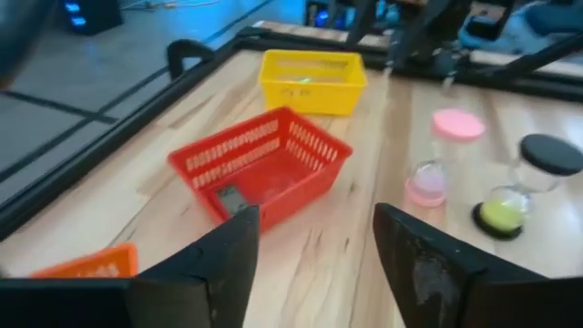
Splitting the image down the middle, would the left piece hold less or more of the yellow-sand timer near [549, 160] than the right piece? Format: JSON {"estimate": "less"}
Is a left pan the correct fix for the yellow-sand timer being off-centre? Format: JSON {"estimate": "no"}
